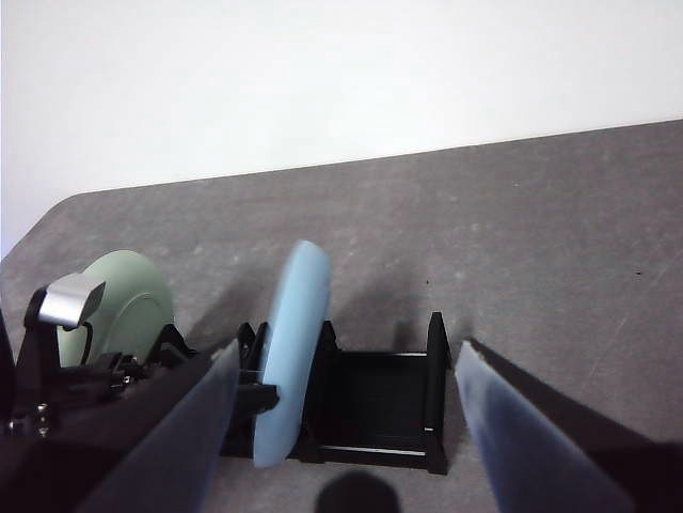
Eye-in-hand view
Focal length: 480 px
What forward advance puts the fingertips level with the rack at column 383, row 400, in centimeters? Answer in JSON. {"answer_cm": 28.1}
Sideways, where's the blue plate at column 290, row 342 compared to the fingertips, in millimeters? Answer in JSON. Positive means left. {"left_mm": 42}
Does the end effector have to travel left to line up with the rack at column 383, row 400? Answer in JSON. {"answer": false}
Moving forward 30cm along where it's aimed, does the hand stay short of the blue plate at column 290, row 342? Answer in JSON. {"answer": false}
